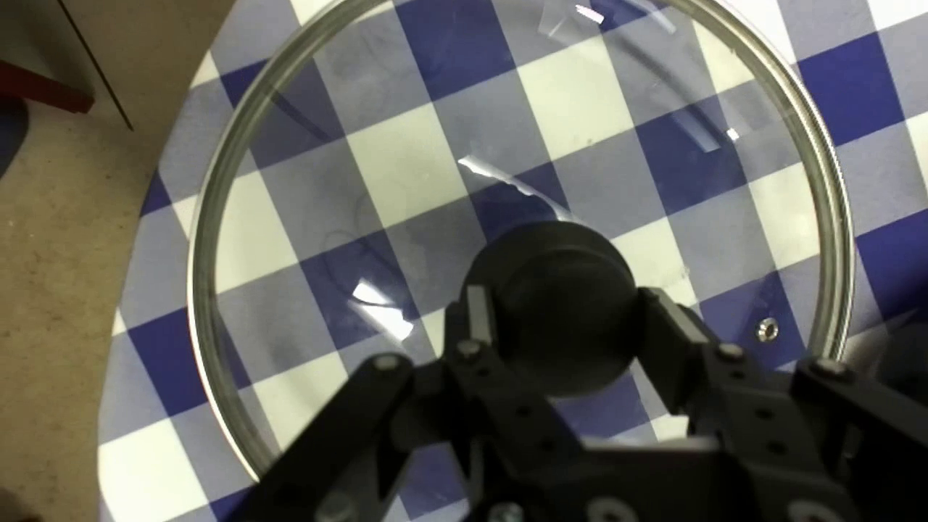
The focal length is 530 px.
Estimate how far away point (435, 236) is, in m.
0.24
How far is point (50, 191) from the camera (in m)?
1.01
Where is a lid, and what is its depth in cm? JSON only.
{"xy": [446, 120], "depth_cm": 23.6}
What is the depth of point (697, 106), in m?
0.24
